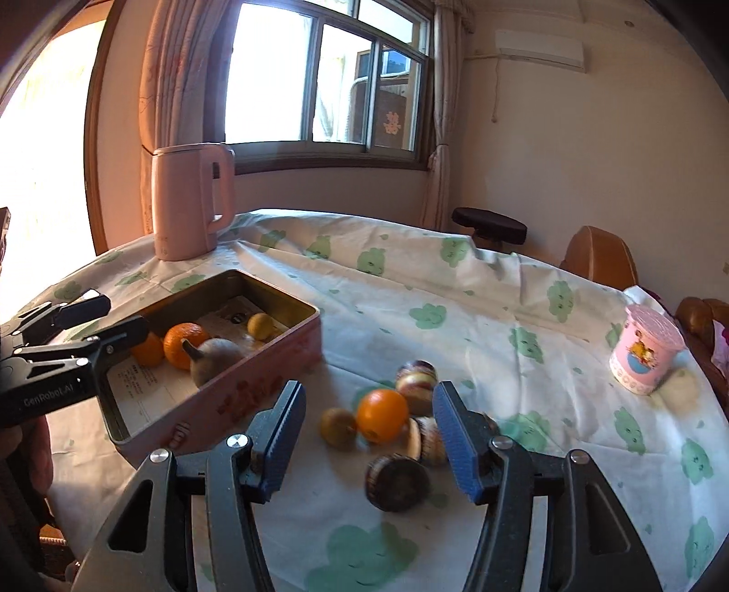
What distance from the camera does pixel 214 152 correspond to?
0.363 m

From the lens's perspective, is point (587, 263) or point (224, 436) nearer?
point (224, 436)

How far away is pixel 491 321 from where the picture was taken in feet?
1.081

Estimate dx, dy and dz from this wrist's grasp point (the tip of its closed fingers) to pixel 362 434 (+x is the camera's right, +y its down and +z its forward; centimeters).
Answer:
(-0.4, 4.4, 4.5)

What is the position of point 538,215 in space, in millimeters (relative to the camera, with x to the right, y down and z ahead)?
(1412, -814, 1902)

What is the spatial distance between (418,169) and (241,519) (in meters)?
2.339

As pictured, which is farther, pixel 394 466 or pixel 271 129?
pixel 271 129

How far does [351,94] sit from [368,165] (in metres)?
0.524

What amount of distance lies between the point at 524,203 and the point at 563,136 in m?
0.724

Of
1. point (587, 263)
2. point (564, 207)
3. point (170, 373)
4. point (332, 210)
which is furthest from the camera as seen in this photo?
point (564, 207)

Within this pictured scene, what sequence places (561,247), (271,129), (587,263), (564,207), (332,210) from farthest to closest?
(561,247) > (564,207) > (332,210) > (271,129) > (587,263)

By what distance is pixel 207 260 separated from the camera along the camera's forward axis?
42.2 centimetres

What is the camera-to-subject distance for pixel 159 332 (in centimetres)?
23.7

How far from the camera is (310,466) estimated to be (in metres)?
0.161

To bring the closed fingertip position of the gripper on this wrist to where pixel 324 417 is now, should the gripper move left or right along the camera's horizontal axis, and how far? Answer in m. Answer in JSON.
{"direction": "left", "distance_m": 0.030}

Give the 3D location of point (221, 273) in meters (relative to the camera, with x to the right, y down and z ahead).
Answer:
(-0.166, -0.046, 0.285)

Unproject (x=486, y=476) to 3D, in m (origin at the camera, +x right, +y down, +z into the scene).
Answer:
(0.033, 0.045, 0.062)

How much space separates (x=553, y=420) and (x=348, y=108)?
1910 millimetres

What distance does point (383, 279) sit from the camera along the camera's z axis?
1.261ft

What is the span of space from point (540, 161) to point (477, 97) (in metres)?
0.803

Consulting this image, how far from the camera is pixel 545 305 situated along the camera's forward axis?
1.071ft

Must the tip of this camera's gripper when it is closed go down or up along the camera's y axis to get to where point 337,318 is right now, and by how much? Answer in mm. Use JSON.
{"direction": "up", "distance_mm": 32}

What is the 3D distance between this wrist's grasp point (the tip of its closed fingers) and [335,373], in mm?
113

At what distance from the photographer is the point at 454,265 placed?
14.91 inches

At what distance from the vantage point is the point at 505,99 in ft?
5.337

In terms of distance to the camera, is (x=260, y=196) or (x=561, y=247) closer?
(x=260, y=196)

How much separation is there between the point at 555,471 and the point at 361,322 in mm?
250
